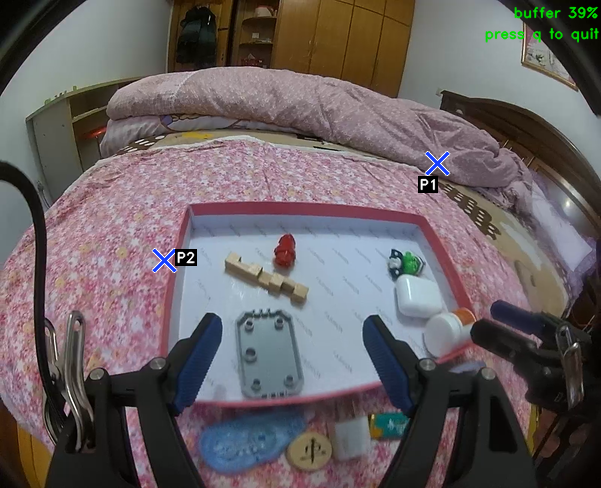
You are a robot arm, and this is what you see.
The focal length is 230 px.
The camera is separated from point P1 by 56.7 centimetres.
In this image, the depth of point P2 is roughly 19.4 centimetres.
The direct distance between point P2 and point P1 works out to 74.6 centimetres.
